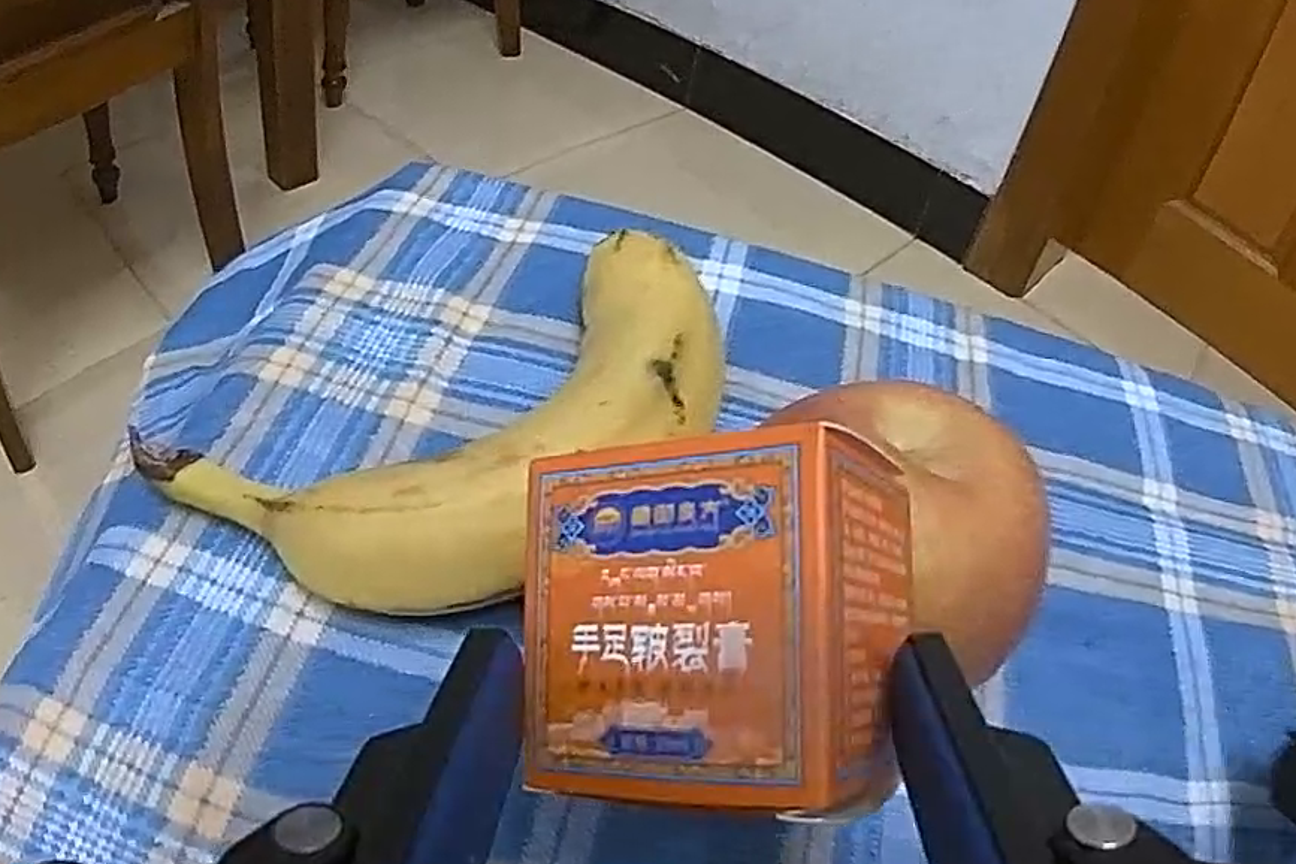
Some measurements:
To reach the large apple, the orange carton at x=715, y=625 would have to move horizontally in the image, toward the right.
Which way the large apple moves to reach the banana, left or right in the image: left.
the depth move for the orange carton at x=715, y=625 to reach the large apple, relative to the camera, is farther
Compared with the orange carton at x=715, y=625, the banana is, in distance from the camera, farther.
